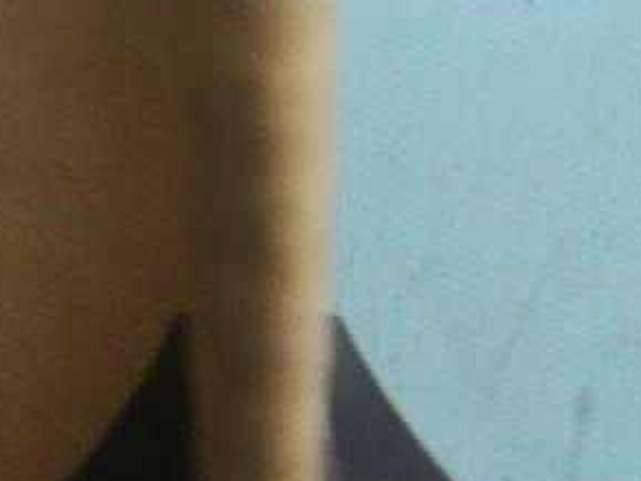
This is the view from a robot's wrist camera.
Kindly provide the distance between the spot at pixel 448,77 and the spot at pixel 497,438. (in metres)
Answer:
0.127
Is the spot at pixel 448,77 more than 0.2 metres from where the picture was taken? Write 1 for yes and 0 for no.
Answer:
1
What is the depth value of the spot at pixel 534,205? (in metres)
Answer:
0.396
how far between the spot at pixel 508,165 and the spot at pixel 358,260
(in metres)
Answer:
0.065
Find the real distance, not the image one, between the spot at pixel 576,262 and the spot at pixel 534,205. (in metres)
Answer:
0.024
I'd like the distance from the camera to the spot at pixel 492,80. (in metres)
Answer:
0.401
